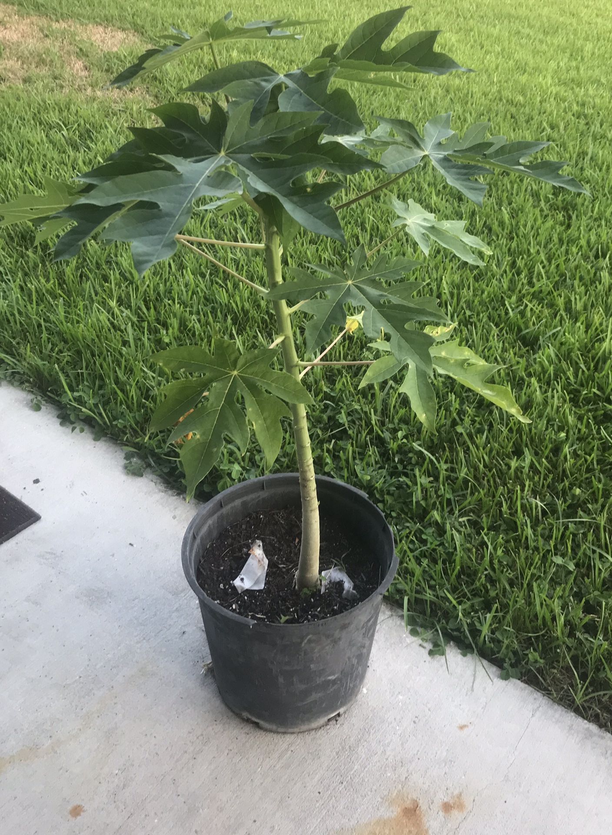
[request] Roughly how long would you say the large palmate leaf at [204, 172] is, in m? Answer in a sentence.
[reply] At its longest, the large palmate leaf at [204, 172] measures roughly 0.311 meters.
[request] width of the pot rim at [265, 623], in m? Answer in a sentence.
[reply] The true width of the pot rim at [265, 623] is 0.282 meters.
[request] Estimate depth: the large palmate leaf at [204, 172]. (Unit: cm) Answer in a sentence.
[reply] The distance from the camera to the large palmate leaf at [204, 172] is 91.6 centimeters.
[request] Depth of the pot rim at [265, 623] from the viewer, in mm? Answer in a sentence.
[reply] The camera is separated from the pot rim at [265, 623] by 1214 millimeters.
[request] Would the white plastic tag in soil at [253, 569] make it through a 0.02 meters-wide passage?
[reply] No.
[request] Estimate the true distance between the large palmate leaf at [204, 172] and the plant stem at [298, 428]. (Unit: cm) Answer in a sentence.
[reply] In the real scene, the large palmate leaf at [204, 172] and the plant stem at [298, 428] are separated by 40.5 centimeters, point to point.
